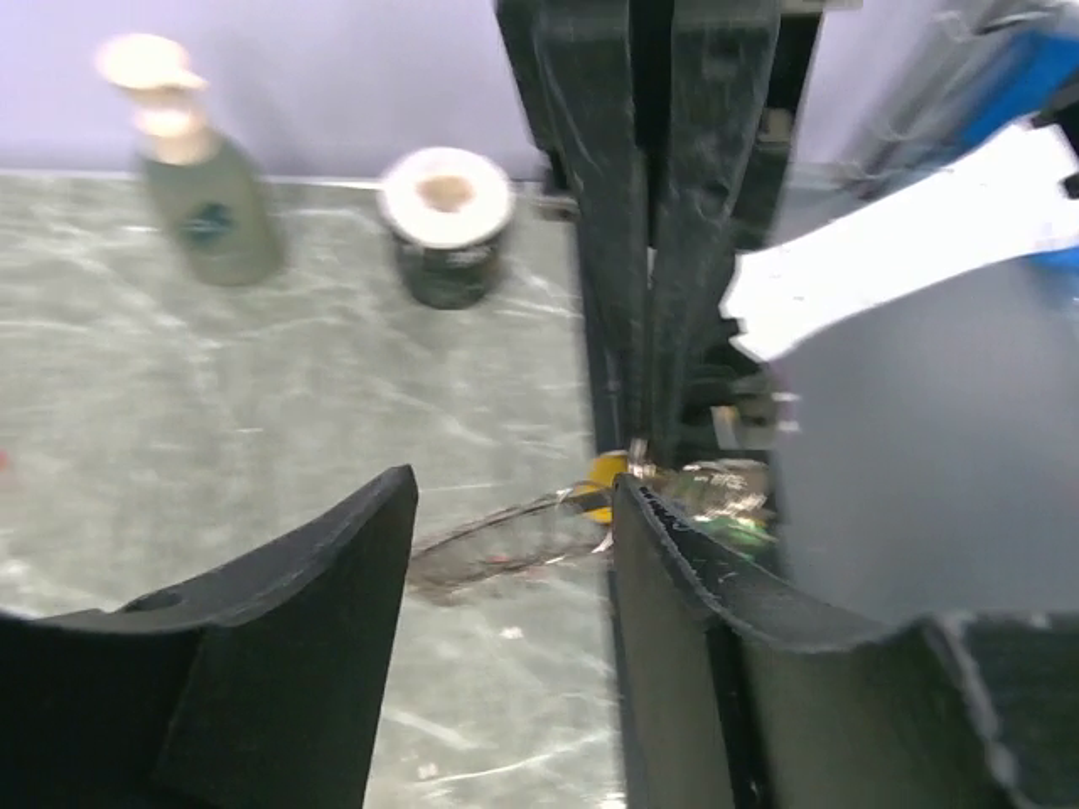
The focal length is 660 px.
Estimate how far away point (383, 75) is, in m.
0.597
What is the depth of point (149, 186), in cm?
48.6
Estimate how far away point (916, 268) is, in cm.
38.3
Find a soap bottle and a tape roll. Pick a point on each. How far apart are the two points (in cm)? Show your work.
Soap bottle: at (204, 189), depth: about 48.3 cm
Tape roll: at (444, 198), depth: about 52.0 cm
Offset in the image plane: about 17.2 cm
Depth offset = 52.0 - 48.3 = 3.7 cm
Total distance = sqrt(offset in the image plane^2 + depth offset^2) = sqrt(17.2^2 + 3.7^2) = 17.6 cm
